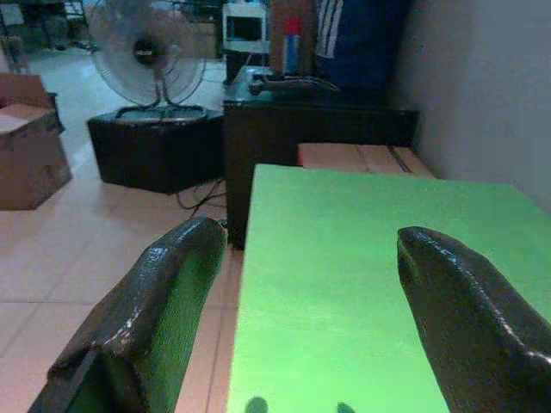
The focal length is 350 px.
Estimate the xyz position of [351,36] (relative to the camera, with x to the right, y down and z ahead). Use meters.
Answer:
(0.218, -0.498, 1.009)

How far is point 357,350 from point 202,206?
1.117 m

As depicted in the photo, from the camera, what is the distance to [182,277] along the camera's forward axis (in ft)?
0.243

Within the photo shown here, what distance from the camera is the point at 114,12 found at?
1182 millimetres

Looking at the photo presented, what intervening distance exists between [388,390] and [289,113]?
2.442 ft

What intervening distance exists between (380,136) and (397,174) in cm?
16.5

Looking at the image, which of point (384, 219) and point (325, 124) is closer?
point (384, 219)

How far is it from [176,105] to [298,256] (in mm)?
1190

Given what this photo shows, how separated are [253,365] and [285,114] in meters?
0.728

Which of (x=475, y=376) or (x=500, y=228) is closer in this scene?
(x=475, y=376)

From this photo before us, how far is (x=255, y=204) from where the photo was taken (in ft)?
1.588

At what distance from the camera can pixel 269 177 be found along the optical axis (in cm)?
55.4

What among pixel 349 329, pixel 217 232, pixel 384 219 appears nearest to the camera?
pixel 217 232

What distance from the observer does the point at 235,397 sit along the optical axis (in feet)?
0.853

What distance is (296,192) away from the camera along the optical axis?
523mm

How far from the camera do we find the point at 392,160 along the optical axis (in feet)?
2.899

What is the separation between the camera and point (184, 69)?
4.225 feet

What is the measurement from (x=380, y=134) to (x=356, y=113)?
91 mm

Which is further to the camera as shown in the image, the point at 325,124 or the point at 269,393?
the point at 325,124

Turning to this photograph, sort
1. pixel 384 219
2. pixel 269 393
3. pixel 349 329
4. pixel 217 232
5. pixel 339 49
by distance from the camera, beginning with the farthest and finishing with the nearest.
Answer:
pixel 339 49, pixel 384 219, pixel 349 329, pixel 269 393, pixel 217 232

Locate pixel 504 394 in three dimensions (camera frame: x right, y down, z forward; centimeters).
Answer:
(4.0, 3.3, 6.1)

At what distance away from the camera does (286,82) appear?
3.161 feet

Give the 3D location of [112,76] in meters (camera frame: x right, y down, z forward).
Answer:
(-0.600, -0.477, 1.259)
